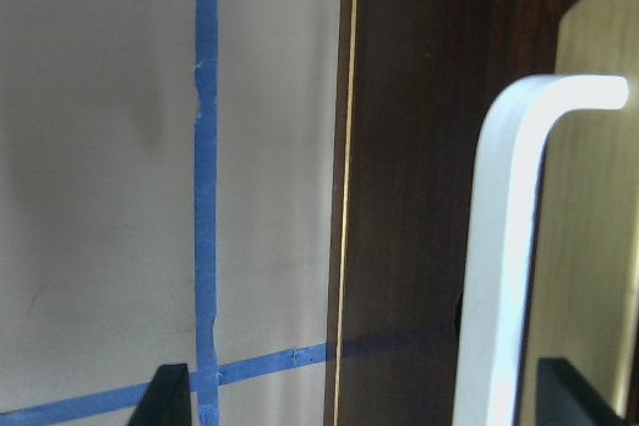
**Question:** What's the z-distance of the brass plate seen at (612, 241) from the camera in cm?
**Answer:** 13.1 centimetres.

**Question:** Tell me the along-axis distance from the gripper's tips to the drawer seen at (410, 180). Give it in cm.
**Answer:** 6.8 centimetres.

**Question:** What's the distance between the gripper's fingertips and the white handle seen at (496, 278) in cm?
**Answer:** 5.2 centimetres.

**Question:** How far up or down in the gripper frame must the TCP shift to be aligned with the drawer seen at (410, 180) in cm?
**Answer:** 4.6 centimetres up.

**Question:** Looking at the image, does the drawer seen at (410, 180) sit to the right of the end effector?
**Answer:** Yep.

**Question:** I'm aiming for the brass plate seen at (612, 241): left or right from here?
**Answer:** Right.

